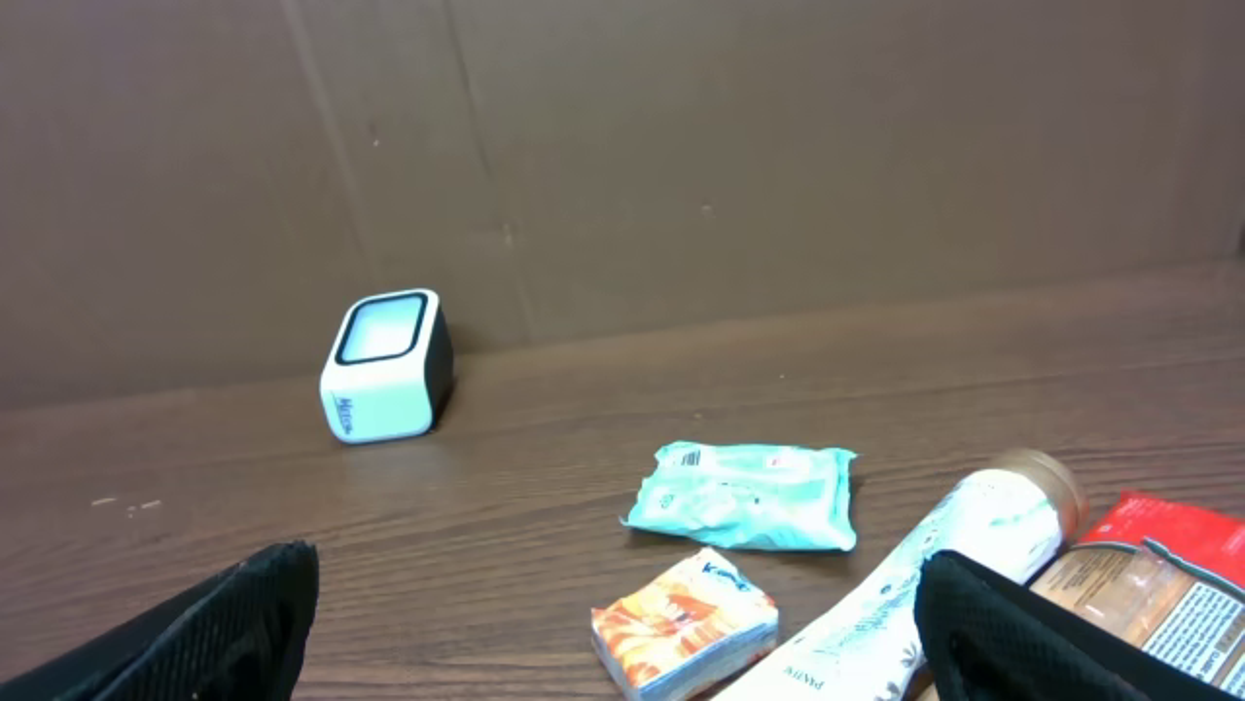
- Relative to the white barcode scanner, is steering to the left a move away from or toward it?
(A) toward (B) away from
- (A) toward
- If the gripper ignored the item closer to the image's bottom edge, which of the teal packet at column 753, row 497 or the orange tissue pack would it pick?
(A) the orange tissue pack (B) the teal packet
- (B) the teal packet
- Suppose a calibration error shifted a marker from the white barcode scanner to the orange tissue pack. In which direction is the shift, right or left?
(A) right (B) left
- (A) right
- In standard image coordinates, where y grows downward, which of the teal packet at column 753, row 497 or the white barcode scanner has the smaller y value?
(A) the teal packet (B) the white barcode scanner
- (B) the white barcode scanner
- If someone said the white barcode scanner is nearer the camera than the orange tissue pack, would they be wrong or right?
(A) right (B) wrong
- (B) wrong
